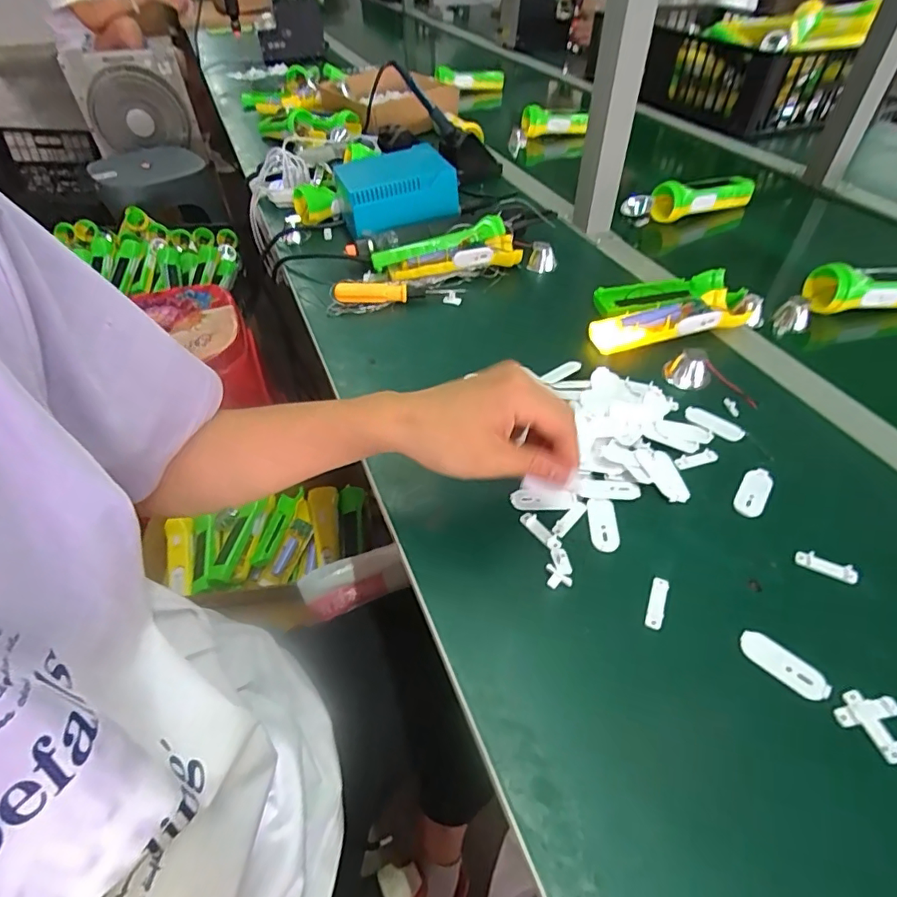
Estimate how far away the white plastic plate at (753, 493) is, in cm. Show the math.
Endpoints: (763, 468), (743, 517)
Physical span ≈ 4.1 cm
Span in the image = √((763 − 743)² + (517 − 468)²) = 53 px
Focal length ≈ 520 px
Distance = focal length × physical span ÷ span in the image = 520 × 4.1 ÷ 53 = 40.2 cm
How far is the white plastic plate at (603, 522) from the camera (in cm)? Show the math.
Endpoints: (599, 499), (607, 553)
Physical span ≈ 4.0 cm
Span in the image = √((607 − 599)² + (553 − 499)²) = 55 px
Distance = focal length × physical span ÷ span in the image = 520 × 4.0 ÷ 55 = 37.8 cm
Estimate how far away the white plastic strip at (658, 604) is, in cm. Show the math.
Endpoints: (662, 578), (652, 630)
Physical span ≈ 3.5 cm
Span in the image = √((662 − 652)² + (630 − 578)²) = 53 px
Distance = focal length × physical span ÷ span in the image = 520 × 3.5 ÷ 53 = 34.3 cm
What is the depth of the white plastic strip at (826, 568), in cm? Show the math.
Endpoints: (794, 555), (858, 578)
Physical span ≈ 4.7 cm
Span in the image = √((858 − 794)² + (578 − 555)²) = 68 px
Distance = focal length × physical span ÷ span in the image = 520 × 4.7 ÷ 68 = 35.9 cm
